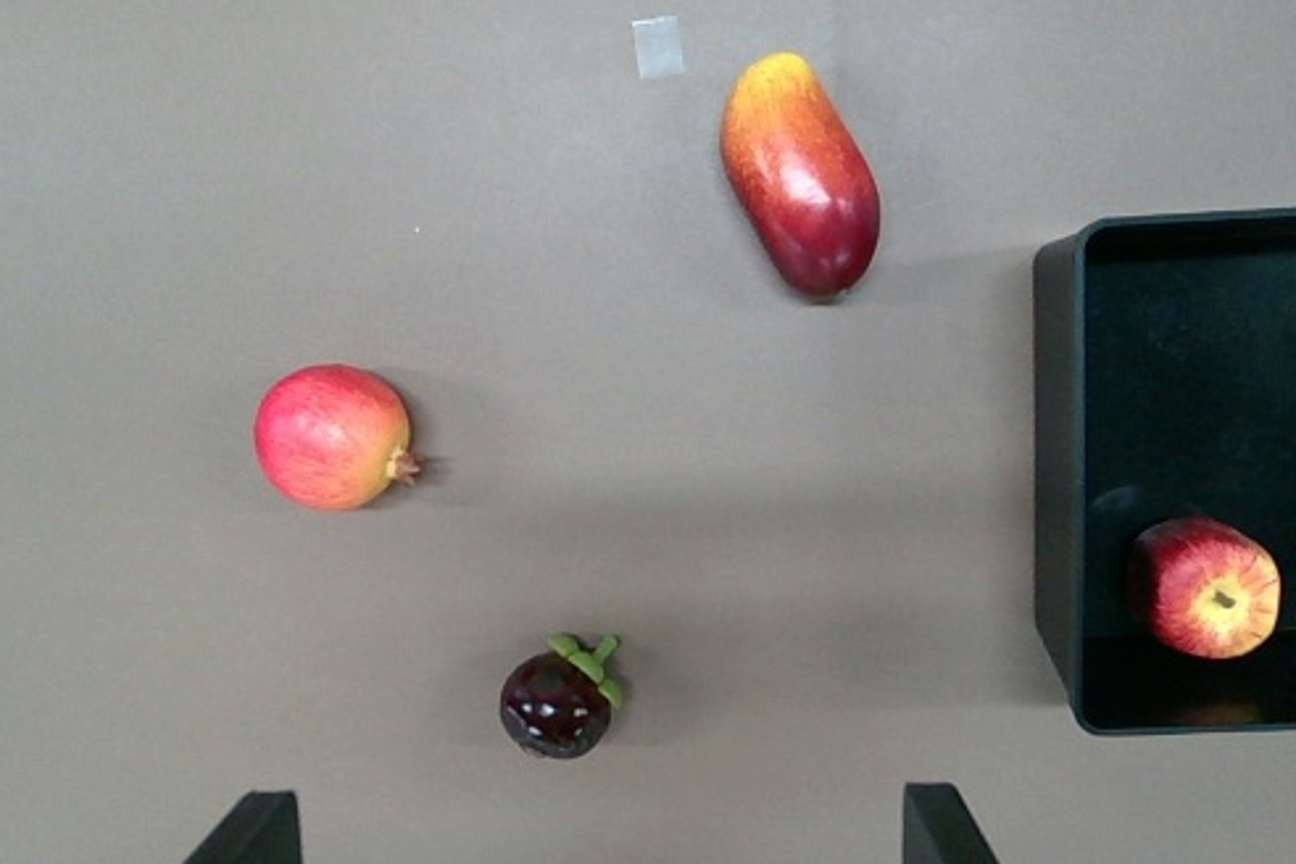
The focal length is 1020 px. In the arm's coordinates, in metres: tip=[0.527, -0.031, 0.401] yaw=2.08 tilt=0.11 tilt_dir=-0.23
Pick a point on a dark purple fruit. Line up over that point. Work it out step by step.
Dark purple fruit: pixel (562, 702)
Going straight down, the gripper lands at: (709, 412)
Gap right in the image ≈ -0.078 m
Gap up in the image ≈ -0.148 m
Image right, in the arm's axes = (cos(yaw), sin(yaw)) = (cos(2.08), sin(2.08)) = (-0.487, 0.873)
Image up, in the arm's axes = (-sin(yaw), cos(yaw)) = (-0.873, -0.487)
Move = gap right × image right + gap up × image up = -0.078 × (-0.487, 0.873) + (-0.148) × (-0.873, -0.487) = (0.167, 0.004) m
Goal = tip + move = (0.527, -0.031) + (0.167, 0.004) = (0.694, -0.027) m
Length of the move = √(0.167² + 0.004²) = 0.167 m
Lined up before moving (within 0.02 m)? 0.167 ≥ 0.02, so no
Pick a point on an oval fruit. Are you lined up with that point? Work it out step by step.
Oval fruit: pixel (802, 177)
Going straight down, the gripper lands at: (709, 412)
Gap right in the image ≈ 0.047 m
Gap up in the image ≈ 0.121 m
Image right, in the arm's axes = (cos(yaw), sin(yaw)) = (cos(2.08), sin(2.08)) = (-0.487, 0.873)
Image up, in the arm's axes = (-sin(yaw), cos(yaw)) = (-0.873, -0.487)
Move = gap right × image right + gap up × image up = 0.047 × (-0.487, 0.873) + 0.121 × (-0.873, -0.487) = (-0.129, -0.018) m
Goal = tip + move = (0.527, -0.031) + (-0.129, -0.018) = (0.398, -0.049) m
Length of the move = √((-0.129)² + (-0.018)²) = 0.130 m
Lined up (within 0.02 m)? 0.130 ≥ 0.02, so no
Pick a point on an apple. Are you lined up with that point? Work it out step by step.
Apple: pixel (1199, 578)
Going straight down, the gripper lands at: (709, 412)
Gap right in the image ≈ 0.244 m
Gap up in the image ≈ -0.074 m
Image right, in the arm's axes = (cos(yaw), sin(yaw)) = (cos(2.08), sin(2.08)) = (-0.487, 0.873)
Image up, in the arm's axes = (-sin(yaw), cos(yaw)) = (-0.873, -0.487)
Move = gap right × image right + gap up × image up = 0.244 × (-0.487, 0.873) + (-0.074) × (-0.873, -0.487) = (-0.054, 0.249) m
Goal = tip + move = (0.527, -0.031) + (-0.054, 0.249) = (0.473, 0.218) m
Length of the move = √((-0.054)² + 0.249²) = 0.255 m
Lined up (within 0.02 m)? 0.255 ≥ 0.02, so no
